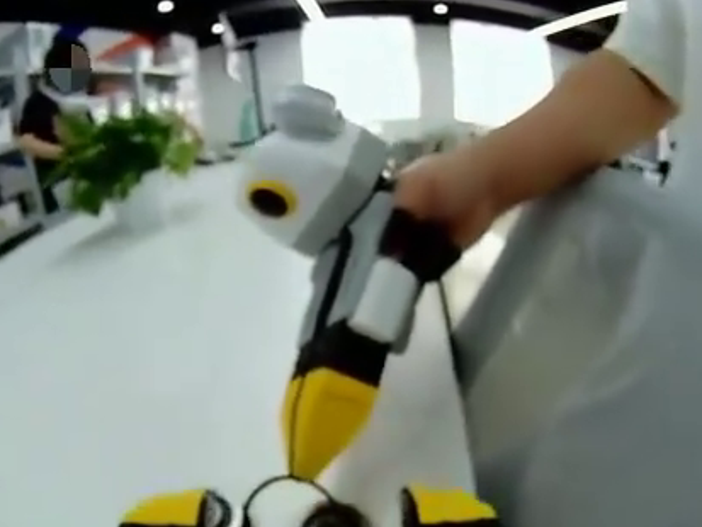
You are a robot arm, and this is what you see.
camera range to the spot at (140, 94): 277.1 centimeters
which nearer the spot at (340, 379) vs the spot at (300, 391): the spot at (340, 379)
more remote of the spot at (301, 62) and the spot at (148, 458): the spot at (301, 62)
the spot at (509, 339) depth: 28.0 centimeters
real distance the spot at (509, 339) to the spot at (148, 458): 29.6 centimeters
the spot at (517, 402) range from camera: 24.0 centimeters
